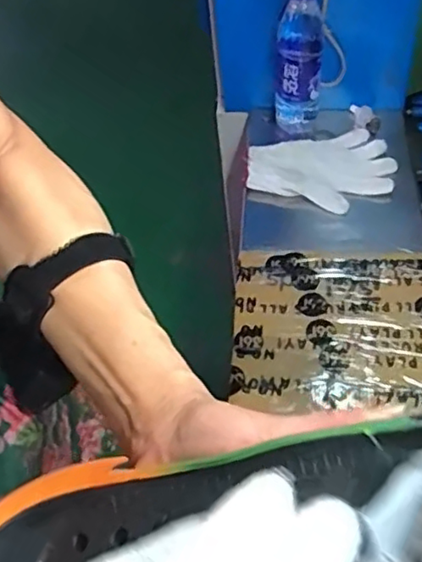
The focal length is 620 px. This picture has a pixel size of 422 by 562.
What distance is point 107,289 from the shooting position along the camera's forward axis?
36.3 centimetres

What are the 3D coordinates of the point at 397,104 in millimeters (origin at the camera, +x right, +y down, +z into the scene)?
(288, -274, 911)

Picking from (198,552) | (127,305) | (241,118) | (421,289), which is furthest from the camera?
(241,118)

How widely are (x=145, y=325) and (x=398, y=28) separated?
27.39 inches

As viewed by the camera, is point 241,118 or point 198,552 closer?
point 198,552

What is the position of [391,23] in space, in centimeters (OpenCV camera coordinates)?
(26.1, -37.5, 84.4)

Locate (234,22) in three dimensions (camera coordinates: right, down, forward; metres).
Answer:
(0.033, -0.366, 0.840)

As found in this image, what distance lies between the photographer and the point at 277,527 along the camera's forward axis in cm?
21.2

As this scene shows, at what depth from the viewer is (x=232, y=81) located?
911mm

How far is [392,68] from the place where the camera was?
882 millimetres

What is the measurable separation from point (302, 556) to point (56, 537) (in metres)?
0.138

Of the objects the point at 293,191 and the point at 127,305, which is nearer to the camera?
the point at 127,305

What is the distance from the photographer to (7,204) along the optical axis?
38.1 centimetres

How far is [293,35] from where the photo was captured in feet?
2.597

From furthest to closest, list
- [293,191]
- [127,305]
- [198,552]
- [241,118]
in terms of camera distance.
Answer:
[241,118] → [293,191] → [127,305] → [198,552]

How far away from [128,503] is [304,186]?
575 millimetres

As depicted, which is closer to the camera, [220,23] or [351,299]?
[351,299]

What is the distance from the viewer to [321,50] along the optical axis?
0.816 metres

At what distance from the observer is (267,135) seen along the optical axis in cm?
92.4

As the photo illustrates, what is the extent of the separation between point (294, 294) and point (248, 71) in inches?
14.41

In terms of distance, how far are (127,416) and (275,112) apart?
2.162ft

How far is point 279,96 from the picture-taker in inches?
33.86

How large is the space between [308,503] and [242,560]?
27mm
